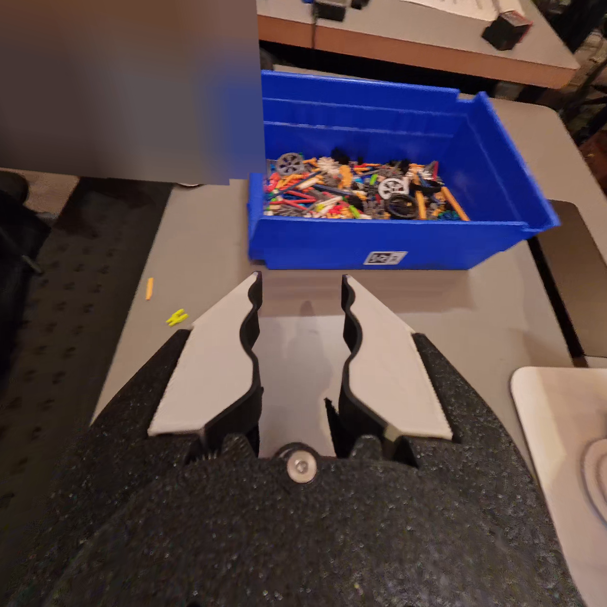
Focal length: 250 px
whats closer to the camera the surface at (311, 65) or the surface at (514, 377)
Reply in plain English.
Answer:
For the surface at (311, 65) versus the surface at (514, 377), closer to the camera is the surface at (514, 377).
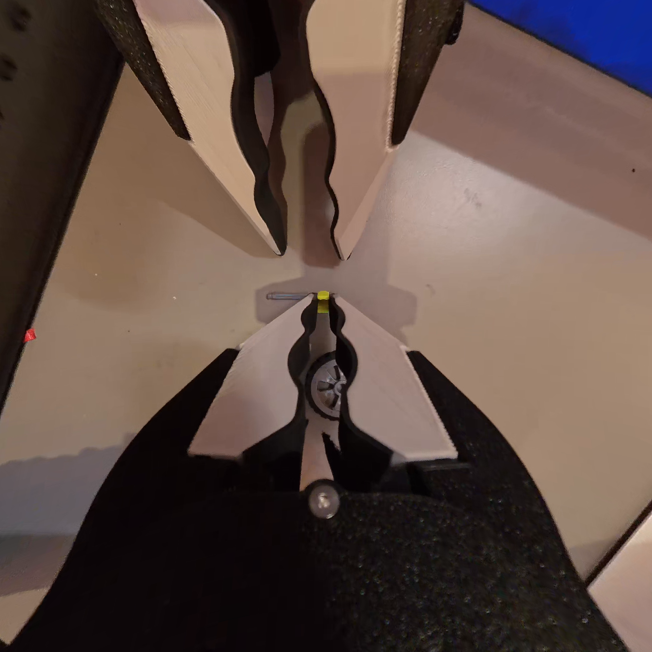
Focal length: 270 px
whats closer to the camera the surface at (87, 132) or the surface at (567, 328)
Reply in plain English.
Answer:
For the surface at (87, 132) versus the surface at (567, 328), closer to the camera is the surface at (87, 132).
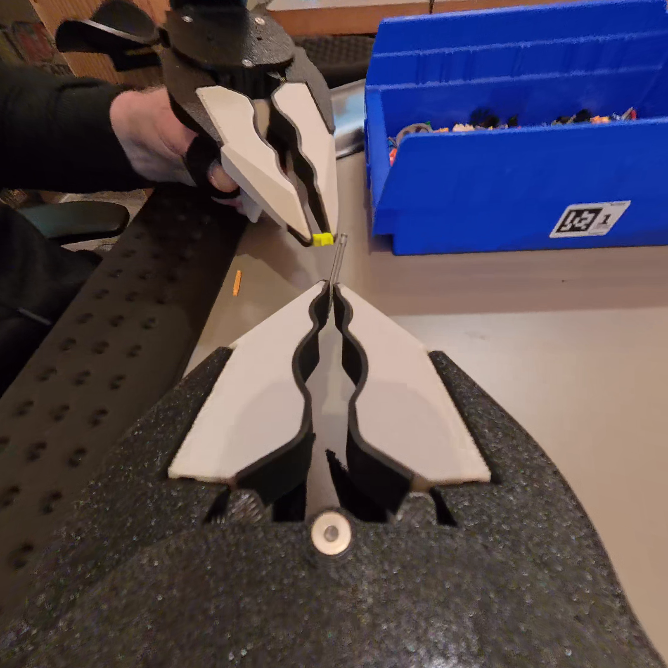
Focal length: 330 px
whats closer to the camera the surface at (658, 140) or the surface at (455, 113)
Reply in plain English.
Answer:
For the surface at (658, 140) versus the surface at (455, 113), closer to the camera is the surface at (658, 140).
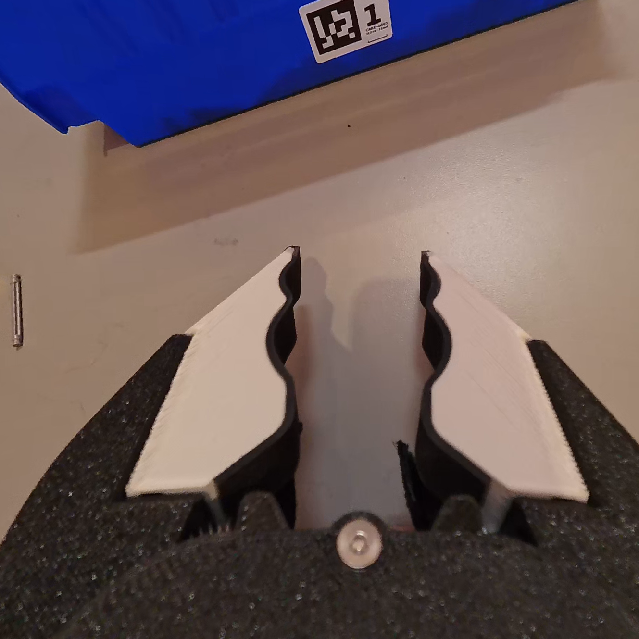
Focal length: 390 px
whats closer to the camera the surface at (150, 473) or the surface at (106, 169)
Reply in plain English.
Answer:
For the surface at (150, 473) versus the surface at (106, 169), closer to the camera is the surface at (150, 473).
